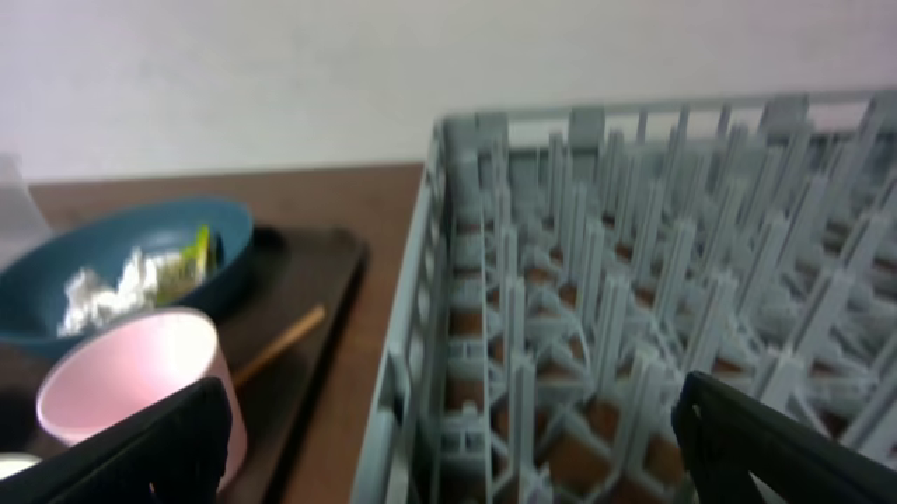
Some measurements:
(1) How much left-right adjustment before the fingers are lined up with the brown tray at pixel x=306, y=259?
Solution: 13.4 centimeters to the left
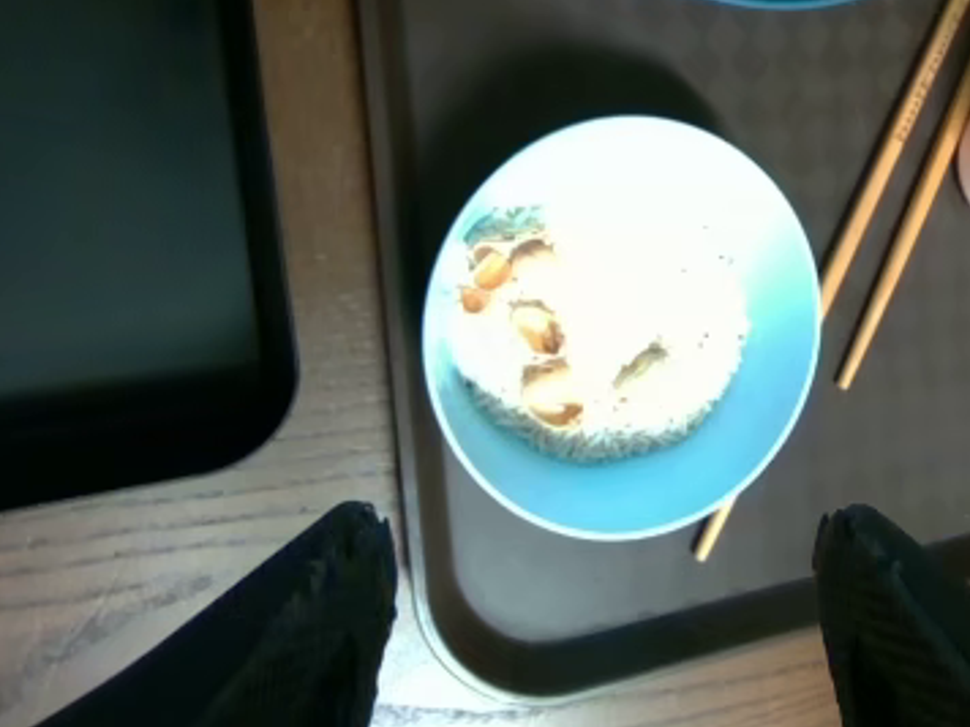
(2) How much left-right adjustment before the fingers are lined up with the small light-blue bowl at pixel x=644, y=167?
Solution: 1.3 centimeters to the right
